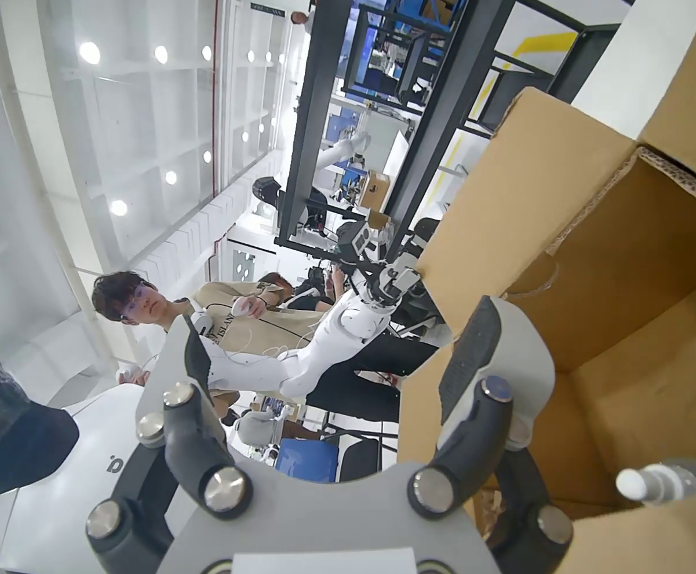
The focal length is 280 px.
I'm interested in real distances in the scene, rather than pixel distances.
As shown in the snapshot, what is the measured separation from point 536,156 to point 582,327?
0.577ft

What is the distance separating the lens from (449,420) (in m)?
0.080

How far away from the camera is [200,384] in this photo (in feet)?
0.307

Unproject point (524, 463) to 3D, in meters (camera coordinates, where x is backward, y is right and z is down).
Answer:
(-0.078, 0.050, 0.050)

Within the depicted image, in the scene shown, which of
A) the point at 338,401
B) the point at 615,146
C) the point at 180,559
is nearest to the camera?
the point at 180,559

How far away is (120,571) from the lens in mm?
55

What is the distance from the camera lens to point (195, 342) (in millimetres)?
101

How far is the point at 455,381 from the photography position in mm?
91

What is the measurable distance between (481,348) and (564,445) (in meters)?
0.298

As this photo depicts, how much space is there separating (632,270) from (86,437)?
66.7 centimetres

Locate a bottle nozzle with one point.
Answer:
[656, 483]

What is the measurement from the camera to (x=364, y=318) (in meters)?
0.563

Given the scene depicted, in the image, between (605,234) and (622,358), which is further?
(622,358)

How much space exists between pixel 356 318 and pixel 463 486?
0.512 meters

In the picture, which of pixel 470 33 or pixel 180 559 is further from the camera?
pixel 470 33

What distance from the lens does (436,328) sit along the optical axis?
69.32 inches

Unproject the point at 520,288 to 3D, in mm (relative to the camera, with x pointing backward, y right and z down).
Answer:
(-254, 157, 4)

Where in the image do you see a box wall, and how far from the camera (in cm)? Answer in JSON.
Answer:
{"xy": [619, 282], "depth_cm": 23.2}

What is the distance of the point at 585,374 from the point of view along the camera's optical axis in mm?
316
